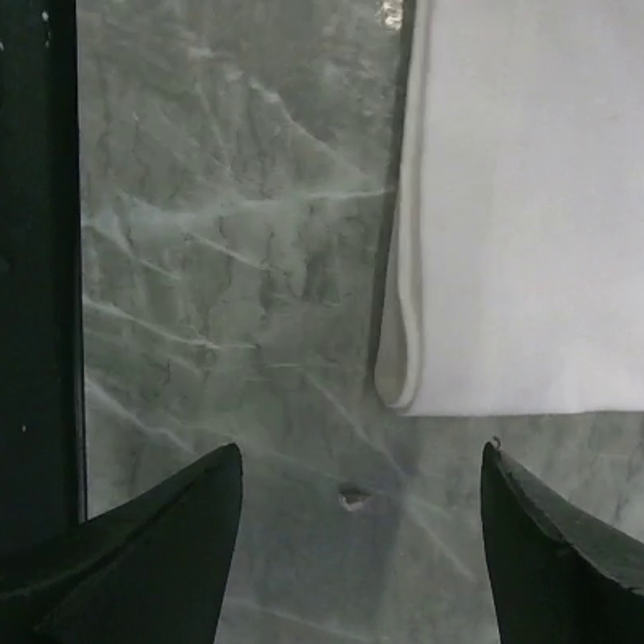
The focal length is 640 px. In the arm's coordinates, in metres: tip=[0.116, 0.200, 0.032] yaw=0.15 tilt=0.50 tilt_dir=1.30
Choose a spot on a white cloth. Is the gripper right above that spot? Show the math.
White cloth: at (643, 213)
Spot straight below the gripper: (340, 412)
Gap right in the image ≈ 0.082 m
Gap up in the image ≈ 0.050 m
Image right, in the arm's axes = (cos(yaw), sin(yaw)) = (cos(0.15), sin(0.15)) = (0.989, 0.149)
Image up, in the arm's axes = (-sin(yaw), cos(yaw)) = (-0.149, 0.989)
Move = gap right · image right + gap up · image up = 0.082 · (0.989, 0.149) + 0.050 · (-0.149, 0.989) = (0.074, 0.062) m
Target = tip + move = (0.116, 0.200) + (0.074, 0.062) = (0.190, 0.262) m
Length of the move = √(0.074² + 0.062²) = 0.097 m
Lined up (within 0.02 m)? 0.097 ≥ 0.02, so no
